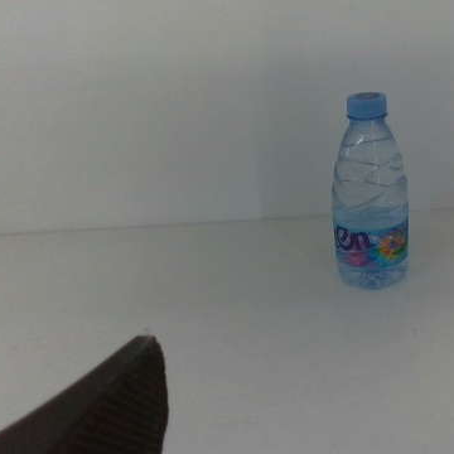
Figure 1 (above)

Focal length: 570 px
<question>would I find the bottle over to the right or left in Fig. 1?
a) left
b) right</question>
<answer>b)</answer>
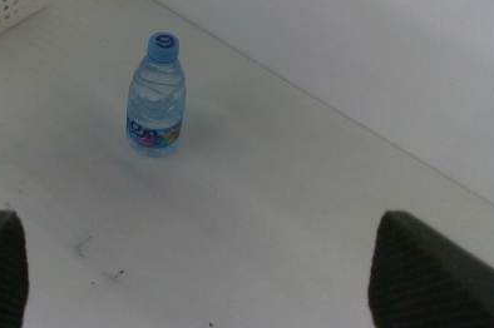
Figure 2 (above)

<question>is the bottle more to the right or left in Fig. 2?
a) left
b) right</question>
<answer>a)</answer>
